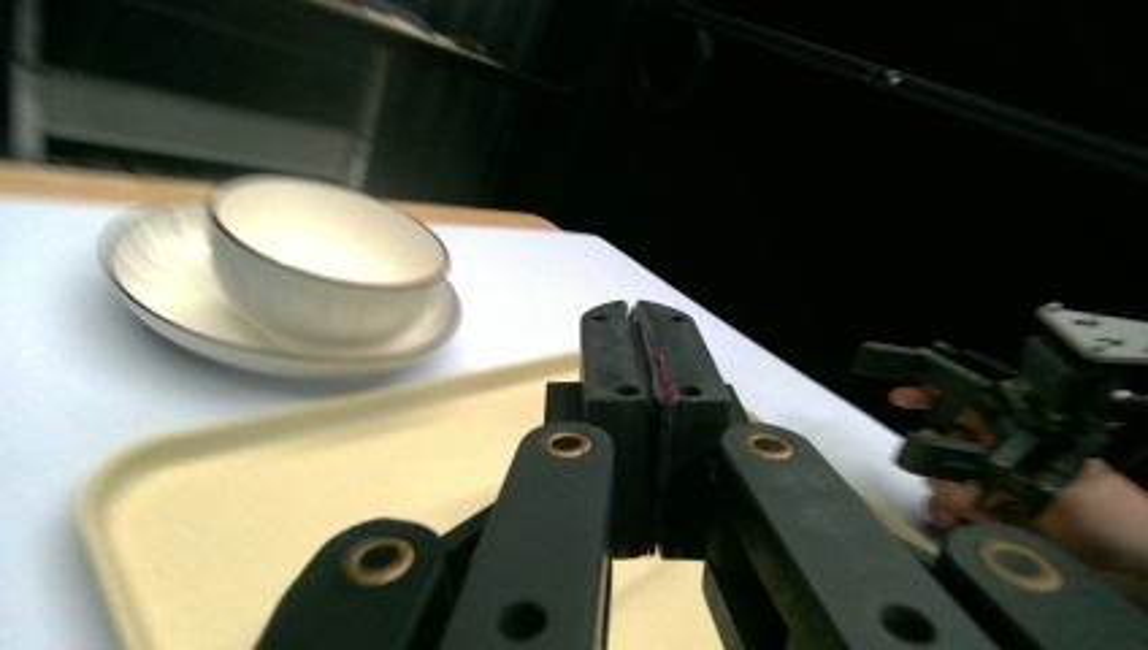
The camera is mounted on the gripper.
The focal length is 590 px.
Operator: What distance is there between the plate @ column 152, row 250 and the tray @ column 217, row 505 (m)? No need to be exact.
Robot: approx 0.17 m
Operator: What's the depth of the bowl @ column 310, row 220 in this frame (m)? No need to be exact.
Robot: The camera is 0.34 m from the bowl @ column 310, row 220.
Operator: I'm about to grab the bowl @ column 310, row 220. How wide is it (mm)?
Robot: It measures about 113 mm.
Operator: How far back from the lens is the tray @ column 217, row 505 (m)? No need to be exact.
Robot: Roughly 0.22 m from the viewpoint.
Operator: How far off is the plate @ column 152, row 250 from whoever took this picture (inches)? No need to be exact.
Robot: Roughly 13 in from the viewpoint.
